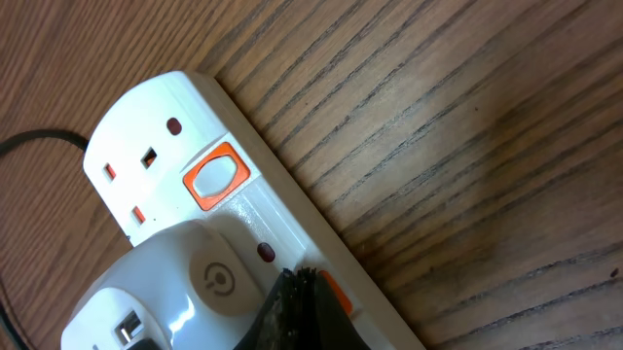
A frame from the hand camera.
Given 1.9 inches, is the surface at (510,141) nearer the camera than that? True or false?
False.
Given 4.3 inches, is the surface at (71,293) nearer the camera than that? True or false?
False.
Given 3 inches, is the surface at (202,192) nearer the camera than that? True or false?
False.
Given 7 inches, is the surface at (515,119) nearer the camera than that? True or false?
True.
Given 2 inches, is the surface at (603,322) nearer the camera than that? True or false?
False.
